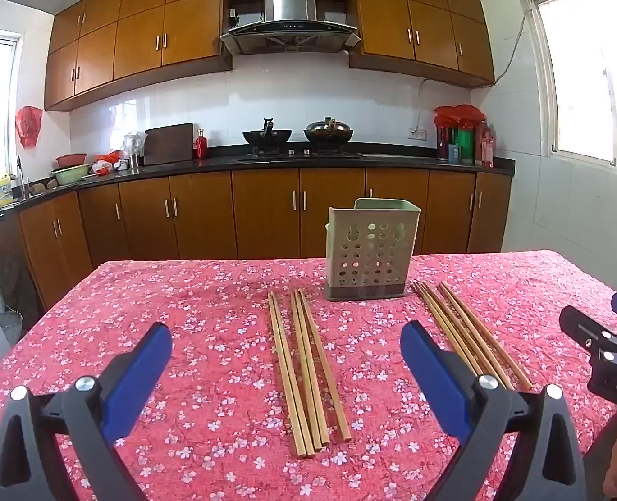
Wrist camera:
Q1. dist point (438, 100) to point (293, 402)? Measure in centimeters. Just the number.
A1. 244.8

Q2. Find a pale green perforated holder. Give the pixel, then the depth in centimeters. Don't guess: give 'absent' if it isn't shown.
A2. (372, 252), 39.4 centimeters

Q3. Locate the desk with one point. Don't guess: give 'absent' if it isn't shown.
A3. (180, 297)

